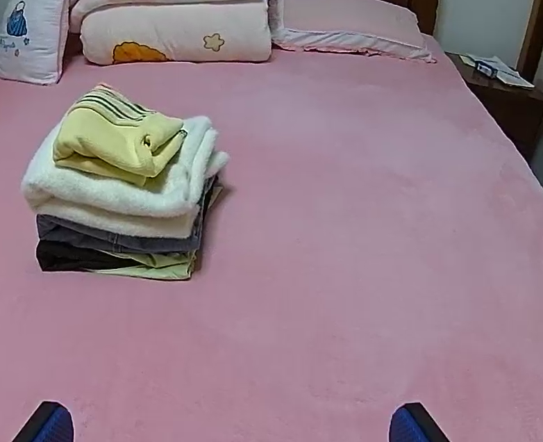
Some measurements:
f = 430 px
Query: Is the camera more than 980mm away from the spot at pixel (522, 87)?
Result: Yes.
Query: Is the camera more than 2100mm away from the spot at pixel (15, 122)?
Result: No.
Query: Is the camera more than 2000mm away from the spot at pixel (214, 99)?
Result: No.
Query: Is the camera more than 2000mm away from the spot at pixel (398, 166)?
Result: No.
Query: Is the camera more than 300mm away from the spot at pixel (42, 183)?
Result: Yes.
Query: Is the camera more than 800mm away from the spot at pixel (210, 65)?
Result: Yes.
